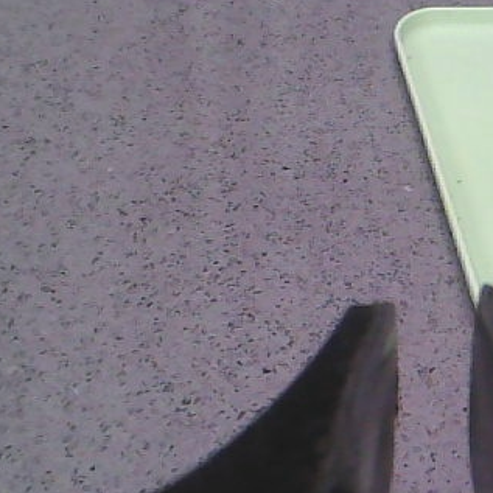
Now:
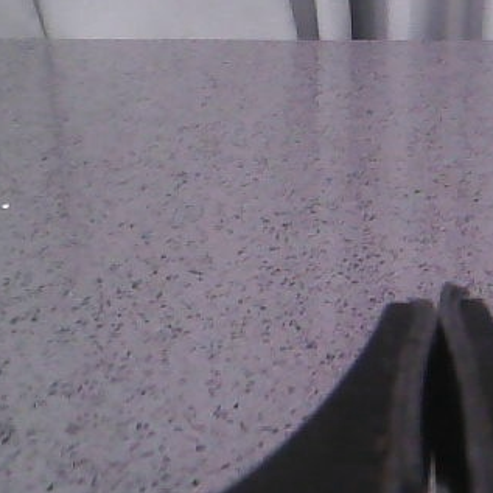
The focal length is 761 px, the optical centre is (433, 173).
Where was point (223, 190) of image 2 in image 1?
[76, 165]
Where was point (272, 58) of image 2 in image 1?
out of view
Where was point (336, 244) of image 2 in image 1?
[197, 247]
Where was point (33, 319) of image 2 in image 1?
out of view
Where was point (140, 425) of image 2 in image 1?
out of view
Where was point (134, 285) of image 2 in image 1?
out of view
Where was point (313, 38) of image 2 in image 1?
out of view
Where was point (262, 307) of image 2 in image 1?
[118, 336]
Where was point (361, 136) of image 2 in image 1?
[229, 81]
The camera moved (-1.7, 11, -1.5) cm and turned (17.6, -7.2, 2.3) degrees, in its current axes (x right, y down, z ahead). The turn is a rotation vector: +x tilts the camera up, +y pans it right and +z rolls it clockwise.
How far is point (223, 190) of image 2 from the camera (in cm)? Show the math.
Same point in image 1: (76, 165)
Lens distortion: small
Without the rotation = (76, 165) rotated by (-17.6, 7.2, -2.3) degrees = (178, 413)
Parallax in y = 413 - 190 = 223 px
Pixels from centre = 413 - 173 = 240 px
Depth = (focal length * move down - pixels from centre * move ahead) / parallax = (761 * 11 - 240 * (-1.5)) / 223 = (8371 - (-360)) / 223 = 8731 / 223 = 39.2 cm
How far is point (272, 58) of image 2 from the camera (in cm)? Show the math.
Same point in image 1: out of view, so can't triangulate
Depth: about 58.3 cm
